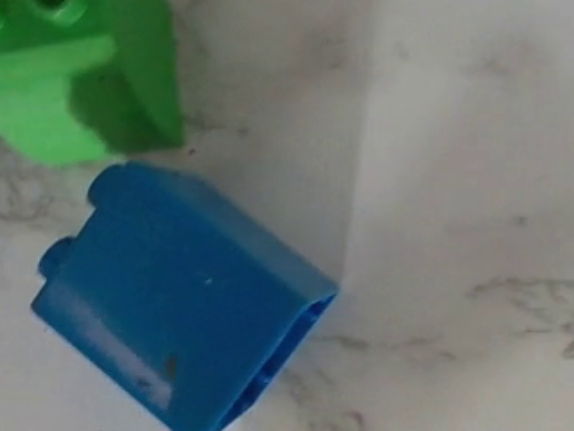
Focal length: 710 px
need distance the blue lego at pixel (185,300) to the point at (449,232)
Use a full sentence.
Answer:
The distance from the blue lego at pixel (185,300) to the point at (449,232) is 5.3 cm.
i need the depth for the blue lego at pixel (185,300)
Use a full sentence.
Answer:
The distance from the camera to the blue lego at pixel (185,300) is 11.5 cm.
Give me the depth of the point at (34,311). Use a full sentence.
Answer:
In this image, the depth of the point at (34,311) is roughly 12.1 cm.
Let me check the distance from the point at (34,311) to the point at (558,26). Use a full sentence.
Answer:
The point at (34,311) and the point at (558,26) sit about 10.8 cm from each other.
Straight-line distance, the point at (544,385) to the point at (309,394)? Use a full sentence.
Answer:
The segment joining the point at (544,385) and the point at (309,394) has a length of 4.6 cm.
